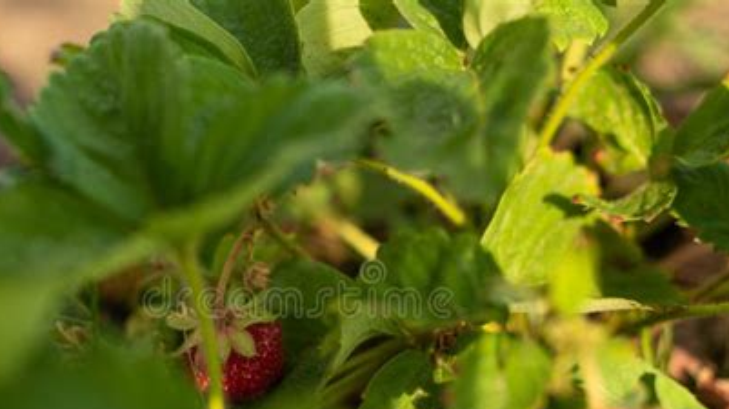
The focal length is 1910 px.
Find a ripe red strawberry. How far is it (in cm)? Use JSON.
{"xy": [248, 368], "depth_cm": 51.6}
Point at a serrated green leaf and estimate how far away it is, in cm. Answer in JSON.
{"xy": [182, 129], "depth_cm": 41.2}
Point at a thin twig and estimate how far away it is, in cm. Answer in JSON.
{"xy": [420, 189], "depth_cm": 51.0}
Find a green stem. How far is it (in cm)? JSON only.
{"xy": [206, 340], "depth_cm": 41.1}
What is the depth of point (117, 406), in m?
0.350
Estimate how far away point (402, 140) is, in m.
0.431
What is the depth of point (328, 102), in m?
0.403
